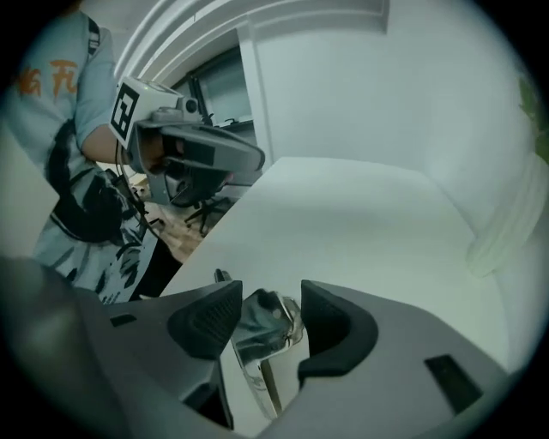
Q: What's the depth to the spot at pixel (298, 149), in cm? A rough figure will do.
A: 101
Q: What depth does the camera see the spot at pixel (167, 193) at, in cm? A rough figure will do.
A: 13
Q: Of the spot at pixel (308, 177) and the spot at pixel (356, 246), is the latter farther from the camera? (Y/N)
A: N
